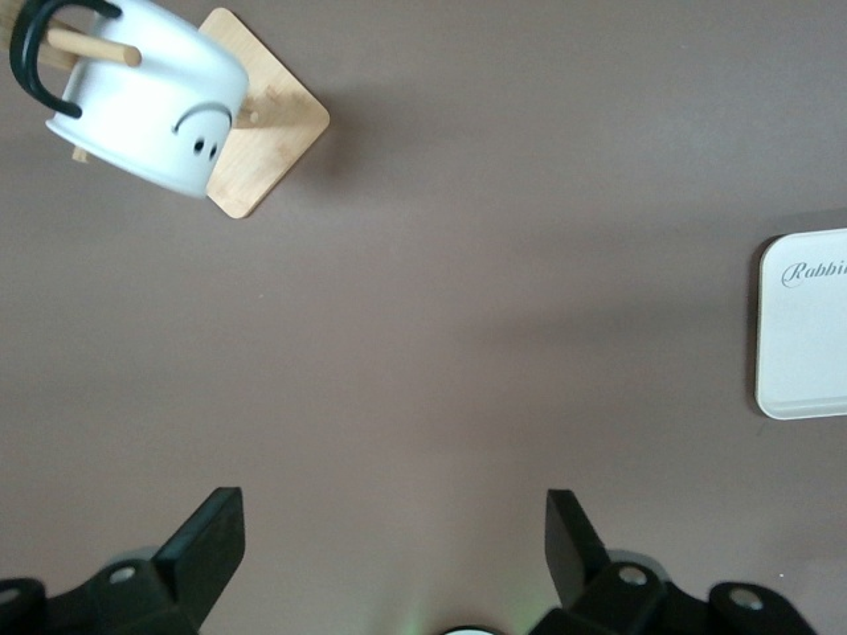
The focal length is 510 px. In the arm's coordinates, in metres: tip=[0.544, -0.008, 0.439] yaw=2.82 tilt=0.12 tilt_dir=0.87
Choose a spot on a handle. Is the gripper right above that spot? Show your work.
Handle: pixel (31, 25)
Where the gripper would land: (434, 302)
Gap right in the image ≈ -0.184 m
Gap up in the image ≈ 0.192 m
Image right, in the arm's axes = (cos(yaw), sin(yaw)) = (cos(2.82), sin(2.82)) = (-0.949, 0.316)
Image up, in the arm's axes = (-sin(yaw), cos(yaw)) = (-0.316, -0.949)
Move = gap right · image right + gap up · image up = -0.184 · (-0.949, 0.316) + 0.192 · (-0.316, -0.949) = (0.114, -0.240) m
Goal = tip + move = (0.544, -0.008) + (0.114, -0.240) = (0.658, -0.248) m
Length of the move = √(0.114² + (-0.240)²) = 0.266 m
Lined up (within 0.02 m)? 0.266 ≥ 0.02, so no
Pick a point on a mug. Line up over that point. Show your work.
Mug: pixel (156, 118)
Where the gripper would land: (434, 302)
Gap right in the image ≈ -0.146 m
Gap up in the image ≈ 0.155 m
Image right, in the arm's axes = (cos(yaw), sin(yaw)) = (cos(2.82), sin(2.82)) = (-0.949, 0.316)
Image up, in the arm's axes = (-sin(yaw), cos(yaw)) = (-0.316, -0.949)
Move = gap right · image right + gap up · image up = -0.146 · (-0.949, 0.316) + 0.155 · (-0.316, -0.949) = (0.090, -0.193) m
Goal = tip + move = (0.544, -0.008) + (0.090, -0.193) = (0.634, -0.201) m
Length of the move = √(0.090² + (-0.193)²) = 0.213 m
Lined up already (within 0.02 m)? 0.213 ≥ 0.02, so no
